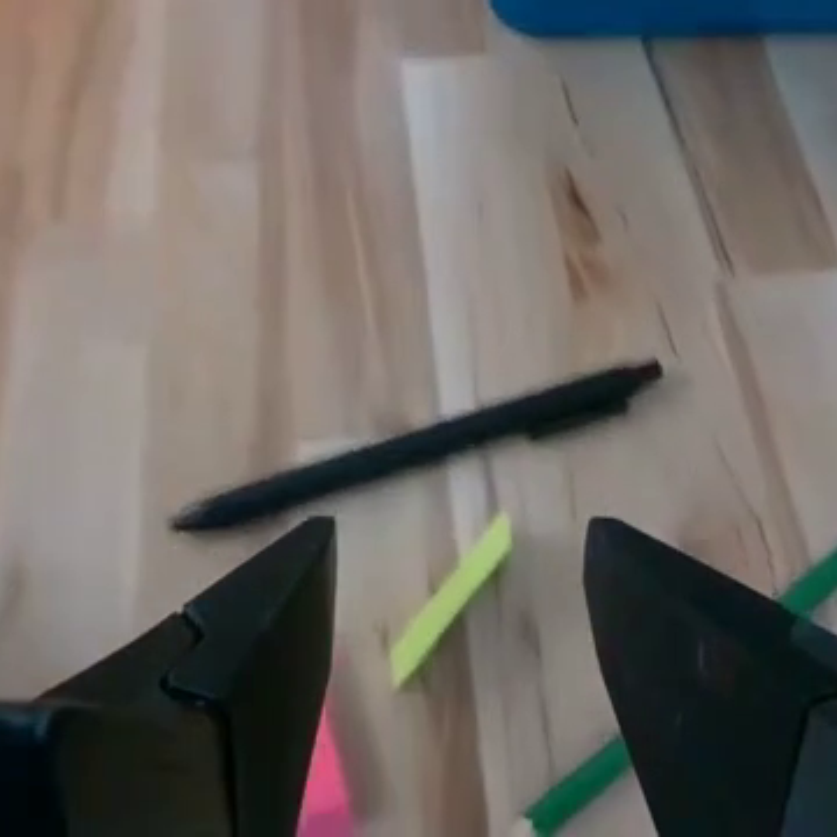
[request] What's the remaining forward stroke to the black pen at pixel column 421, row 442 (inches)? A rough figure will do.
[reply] 4 inches
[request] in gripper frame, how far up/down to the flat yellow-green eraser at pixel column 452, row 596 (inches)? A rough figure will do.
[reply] down 2 inches
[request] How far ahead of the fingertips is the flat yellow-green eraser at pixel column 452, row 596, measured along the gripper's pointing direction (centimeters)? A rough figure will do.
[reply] 6 centimeters
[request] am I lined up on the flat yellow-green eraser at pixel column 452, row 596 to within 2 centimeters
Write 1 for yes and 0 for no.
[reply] 0
